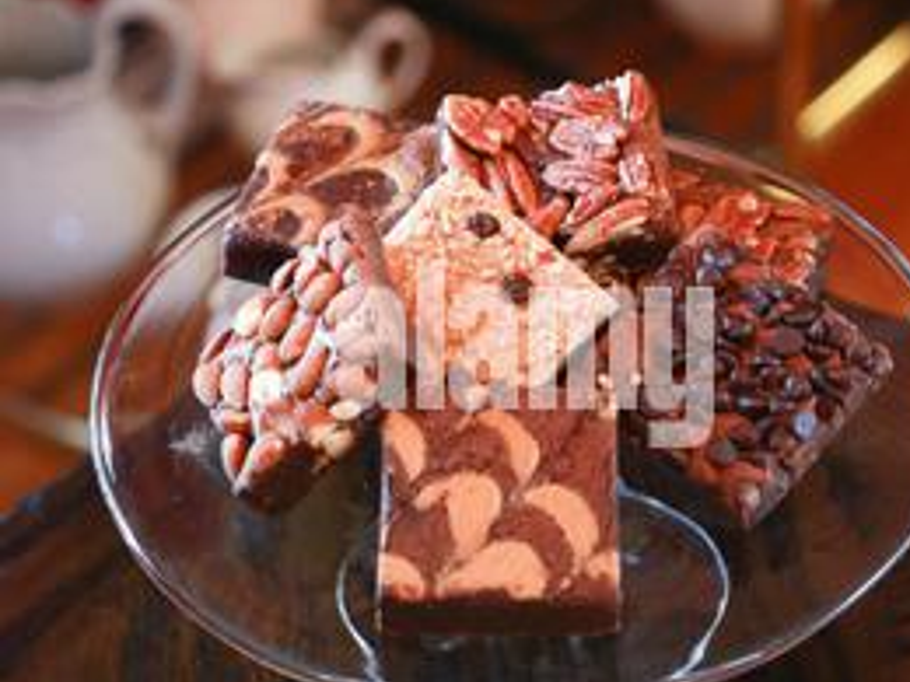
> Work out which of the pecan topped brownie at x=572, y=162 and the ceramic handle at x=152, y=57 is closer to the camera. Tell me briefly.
The pecan topped brownie is in front.
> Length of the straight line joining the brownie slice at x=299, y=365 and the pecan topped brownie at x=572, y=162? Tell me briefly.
Around 11.2 cm.
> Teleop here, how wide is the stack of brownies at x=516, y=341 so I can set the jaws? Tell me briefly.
Probably around 20.2 cm.
